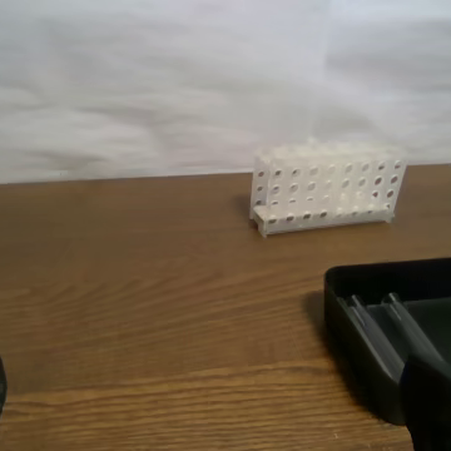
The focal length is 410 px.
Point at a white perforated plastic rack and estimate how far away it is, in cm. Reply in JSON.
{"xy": [326, 186], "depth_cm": 47.3}
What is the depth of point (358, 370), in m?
0.30
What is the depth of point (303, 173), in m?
0.46
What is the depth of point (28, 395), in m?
0.29
